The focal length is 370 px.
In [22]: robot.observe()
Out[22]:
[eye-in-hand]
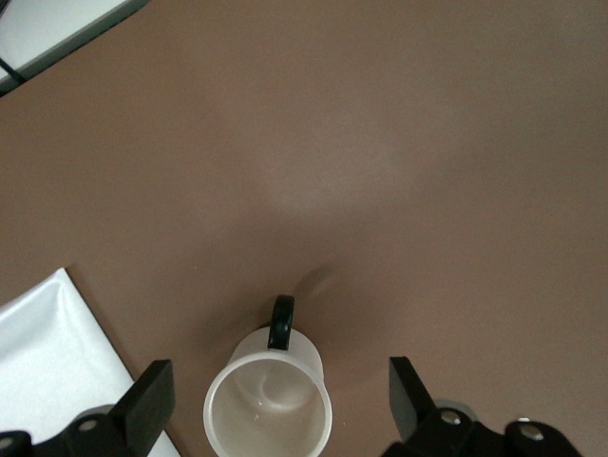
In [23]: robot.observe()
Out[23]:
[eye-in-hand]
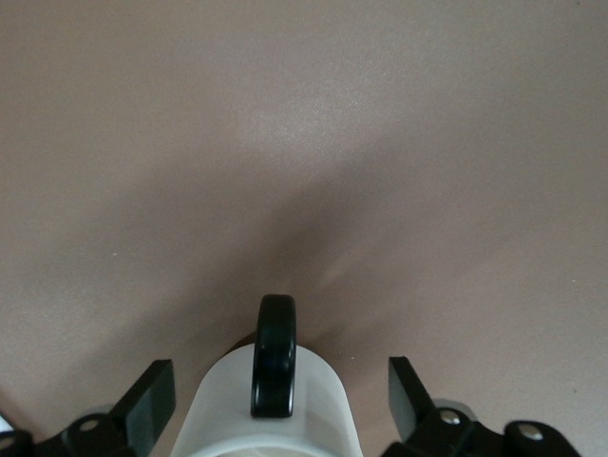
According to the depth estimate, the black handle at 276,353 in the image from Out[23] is 14 cm from the camera.
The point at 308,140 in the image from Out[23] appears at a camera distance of 20 cm.
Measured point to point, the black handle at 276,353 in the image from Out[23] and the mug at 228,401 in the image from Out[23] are 4 cm apart.
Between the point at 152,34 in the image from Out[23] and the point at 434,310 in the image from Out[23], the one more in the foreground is the point at 152,34 in the image from Out[23].
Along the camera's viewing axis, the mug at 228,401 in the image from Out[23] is 16 cm out.
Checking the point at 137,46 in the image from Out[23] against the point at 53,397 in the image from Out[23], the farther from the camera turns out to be the point at 53,397 in the image from Out[23].
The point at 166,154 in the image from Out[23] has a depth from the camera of 19 cm.
